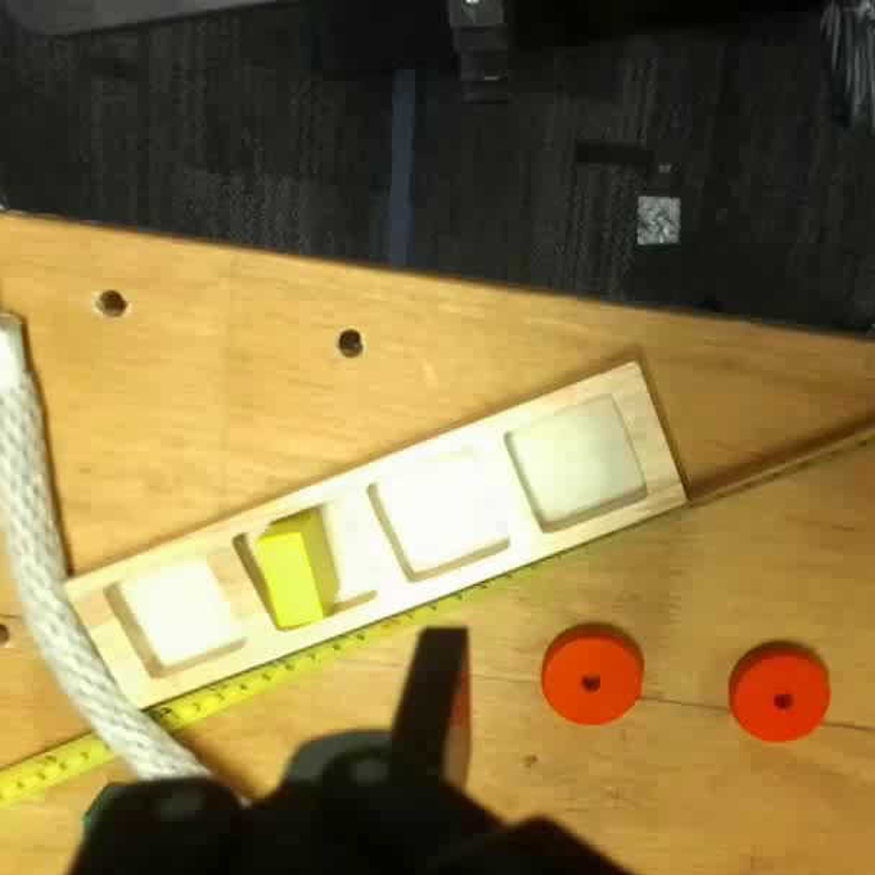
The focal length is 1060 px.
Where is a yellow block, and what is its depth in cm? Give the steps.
Location: (294, 544)
Edges: (284, 520), (313, 623)
Span in the image = √((313 - 284)² + (623 - 520)²) = 107 px
Physical span ≈ 3.6 cm
Distance = focal length × physical span / span in the image = 1060 × 3.6 / 107 = 35.7 cm
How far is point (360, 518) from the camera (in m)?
0.37
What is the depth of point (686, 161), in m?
1.18
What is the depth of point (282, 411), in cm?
36.4
